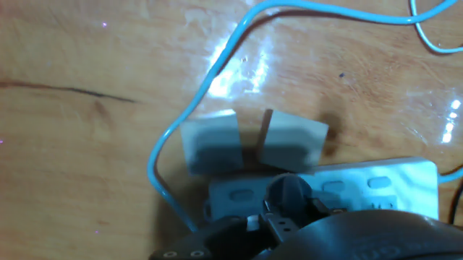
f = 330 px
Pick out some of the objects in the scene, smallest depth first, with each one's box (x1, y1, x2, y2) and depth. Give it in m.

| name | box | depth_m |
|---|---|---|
| white power strip | [209, 157, 438, 220] | 0.305 |
| blue cable | [147, 0, 458, 232] | 0.314 |

